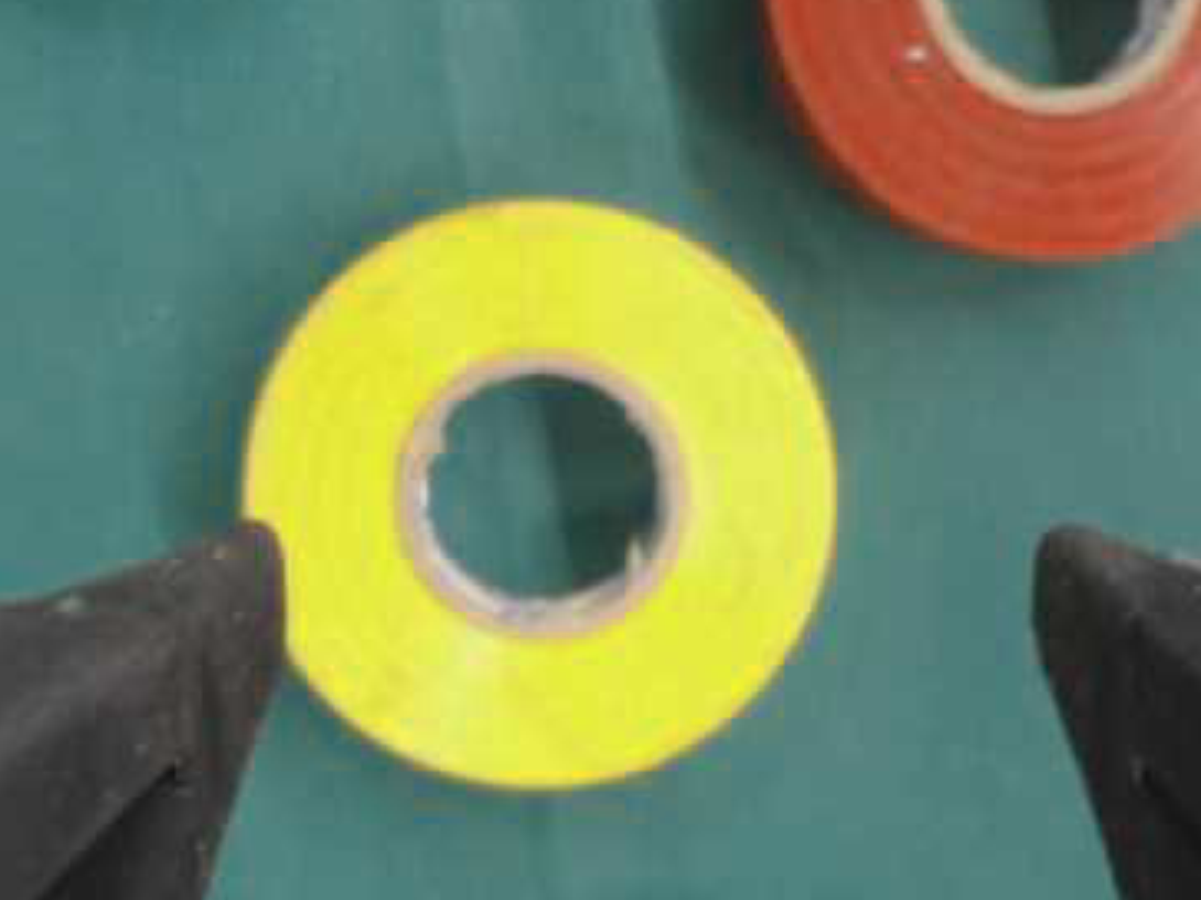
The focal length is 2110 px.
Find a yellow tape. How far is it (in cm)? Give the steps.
Pixel: (534, 696)
Opposite edges: (458, 213), (632, 772)
Apparent size = sqrt((632 - 458)**2 + (772 - 213)**2) = 585 px
True size ~ 7.5 cm
Distance = focal length * true size / apparent size = 2110 * 7.5 / 585 = 27.1 cm
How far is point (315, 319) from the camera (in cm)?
26.7
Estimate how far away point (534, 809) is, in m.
0.289
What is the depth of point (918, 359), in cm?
28.8
